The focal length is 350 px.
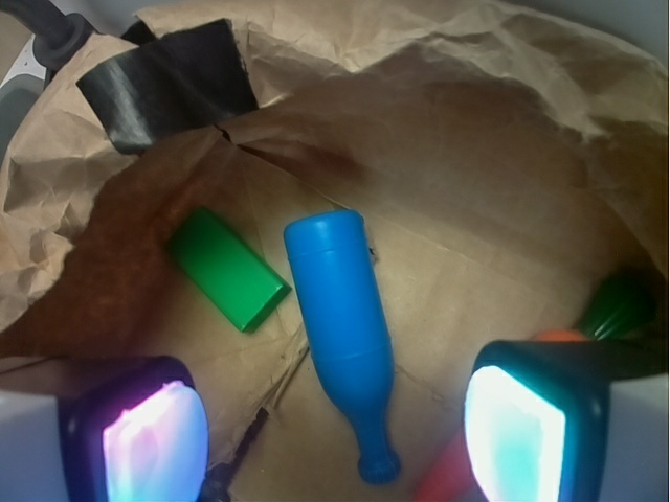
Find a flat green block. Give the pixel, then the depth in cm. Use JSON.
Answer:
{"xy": [225, 266], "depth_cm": 16.3}

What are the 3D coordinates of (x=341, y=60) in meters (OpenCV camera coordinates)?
(0.005, -0.045, 0.077)

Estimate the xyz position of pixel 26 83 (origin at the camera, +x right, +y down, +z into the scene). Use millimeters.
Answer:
(-254, -151, 271)

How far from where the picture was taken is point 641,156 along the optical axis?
89 millimetres

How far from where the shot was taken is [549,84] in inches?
3.20

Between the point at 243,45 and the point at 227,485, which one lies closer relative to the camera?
the point at 243,45

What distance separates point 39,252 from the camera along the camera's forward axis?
85 millimetres

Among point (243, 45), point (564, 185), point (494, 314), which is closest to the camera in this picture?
point (243, 45)

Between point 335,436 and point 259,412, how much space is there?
0.122ft

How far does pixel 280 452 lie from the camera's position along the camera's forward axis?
0.158 meters

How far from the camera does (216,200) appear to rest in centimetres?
18.3

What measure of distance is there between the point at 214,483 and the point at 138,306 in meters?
0.095

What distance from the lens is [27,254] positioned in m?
0.084

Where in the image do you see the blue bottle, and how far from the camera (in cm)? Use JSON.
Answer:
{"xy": [345, 340], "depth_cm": 13.0}

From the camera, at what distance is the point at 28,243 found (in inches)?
3.32

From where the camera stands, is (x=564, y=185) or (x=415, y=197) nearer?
(x=564, y=185)

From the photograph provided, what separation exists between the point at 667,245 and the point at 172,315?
209 millimetres

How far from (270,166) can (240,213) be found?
30 millimetres

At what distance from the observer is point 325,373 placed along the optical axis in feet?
0.444
